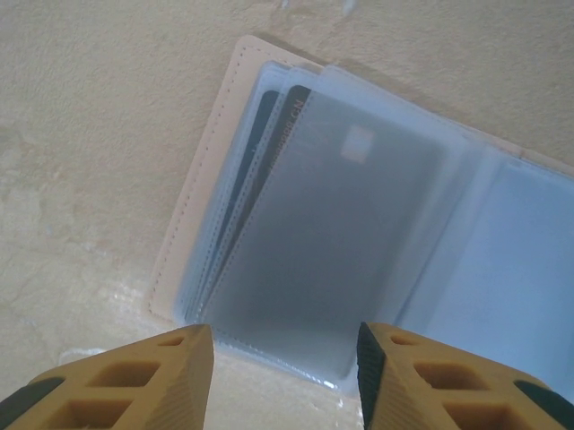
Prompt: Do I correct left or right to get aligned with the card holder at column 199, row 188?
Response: left

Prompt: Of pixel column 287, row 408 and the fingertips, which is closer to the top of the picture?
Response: the fingertips

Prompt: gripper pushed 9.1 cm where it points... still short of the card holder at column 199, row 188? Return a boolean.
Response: false

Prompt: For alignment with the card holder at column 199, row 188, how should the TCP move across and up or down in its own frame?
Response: left 3.2 cm and up 2.3 cm

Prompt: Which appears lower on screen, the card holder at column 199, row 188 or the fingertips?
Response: the fingertips

